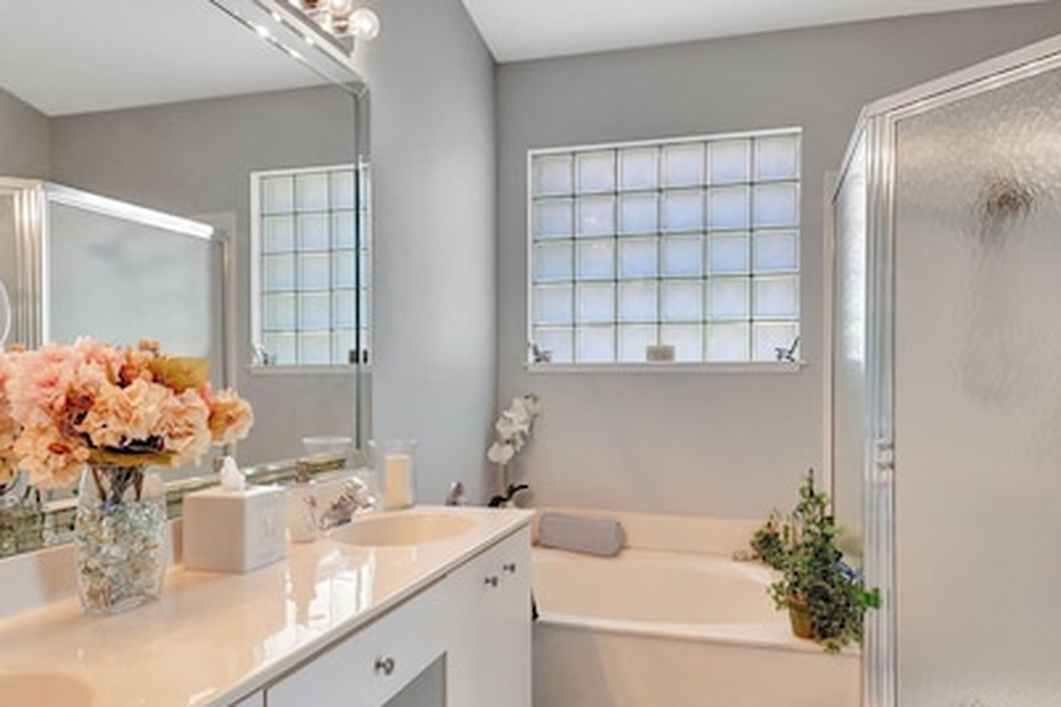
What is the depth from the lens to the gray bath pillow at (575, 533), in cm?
310.2
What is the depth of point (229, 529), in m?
1.40
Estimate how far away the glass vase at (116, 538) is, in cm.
115.0
